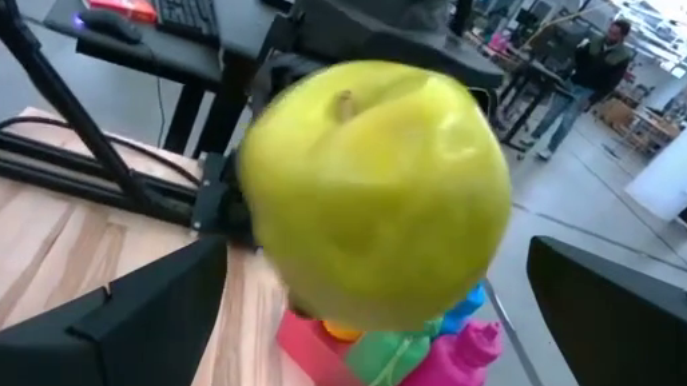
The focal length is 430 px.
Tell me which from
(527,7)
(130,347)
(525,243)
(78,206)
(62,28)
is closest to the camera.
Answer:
(130,347)

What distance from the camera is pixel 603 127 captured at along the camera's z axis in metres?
6.17

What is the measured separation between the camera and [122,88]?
7.918 ft

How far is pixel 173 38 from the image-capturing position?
3.410 ft

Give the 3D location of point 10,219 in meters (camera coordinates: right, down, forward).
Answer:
(-0.424, 0.034, 0.543)

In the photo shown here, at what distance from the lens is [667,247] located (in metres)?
4.79

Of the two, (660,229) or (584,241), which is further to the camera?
(660,229)

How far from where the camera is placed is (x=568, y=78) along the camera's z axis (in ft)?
15.88

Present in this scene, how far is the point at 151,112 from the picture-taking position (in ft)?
7.74

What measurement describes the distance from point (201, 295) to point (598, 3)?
682.7 cm

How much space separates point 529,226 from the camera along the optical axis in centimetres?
372.2

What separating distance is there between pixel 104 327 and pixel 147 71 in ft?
3.35

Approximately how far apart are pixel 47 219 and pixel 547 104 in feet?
18.26

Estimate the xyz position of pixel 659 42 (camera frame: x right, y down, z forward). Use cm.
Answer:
(407.5, -194.7, 550.2)

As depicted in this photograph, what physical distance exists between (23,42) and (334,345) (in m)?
0.55

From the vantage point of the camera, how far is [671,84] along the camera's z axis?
5561 millimetres

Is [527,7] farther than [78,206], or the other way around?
[527,7]

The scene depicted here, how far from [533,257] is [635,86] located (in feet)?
23.22

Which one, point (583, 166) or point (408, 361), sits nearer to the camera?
point (408, 361)

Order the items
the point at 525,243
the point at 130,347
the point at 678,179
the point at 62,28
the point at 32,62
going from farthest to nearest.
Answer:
the point at 678,179 > the point at 525,243 > the point at 62,28 > the point at 32,62 > the point at 130,347

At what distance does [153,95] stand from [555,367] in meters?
2.75

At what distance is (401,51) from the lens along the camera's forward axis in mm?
150

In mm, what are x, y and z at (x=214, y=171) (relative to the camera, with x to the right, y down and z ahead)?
(-234, -39, 781)
